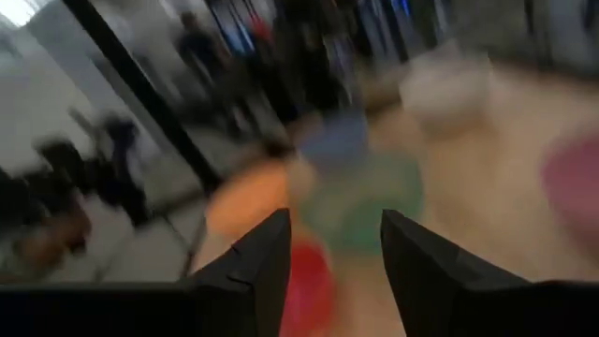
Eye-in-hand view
- How much distance separates the camera from the pink bowl located at [571, 174]?
- About 29.7 centimeters.
- which way to nudge the arm for the pink bowl located at [571, 174], left or right
- Right.
